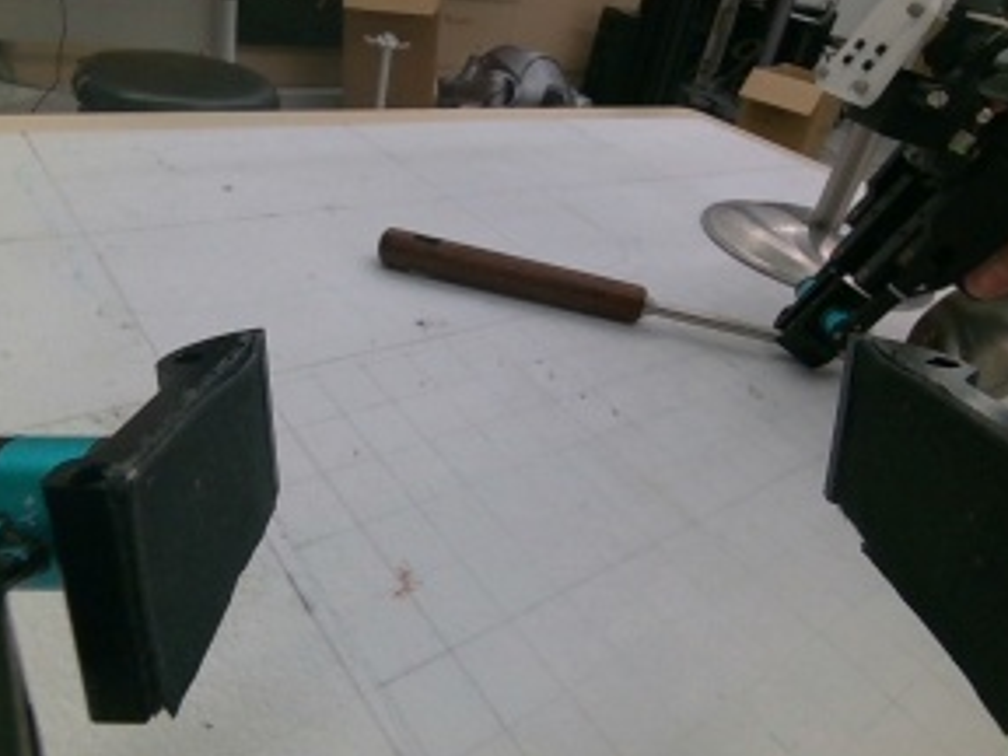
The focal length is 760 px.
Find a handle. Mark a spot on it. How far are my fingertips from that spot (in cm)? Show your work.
Where the fingertips would meet: pixel (544, 389), depth ≈ 11.4 cm
Handle: pixel (477, 267), depth ≈ 35.4 cm
Forward = object depth - fingertip depth = 35.4 - 11.4 = 24.0 cm
Right of the fingertips ≈ -1.1 cm
Down from the fingertips ≈ -4.1 cm
Total distance = √(forward² + right² + down²) = √(24.0² + (-1.1)² + (-4.1)²) = 24.4 cm
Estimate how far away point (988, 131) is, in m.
0.289
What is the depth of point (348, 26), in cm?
220.5
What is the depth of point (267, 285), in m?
0.328
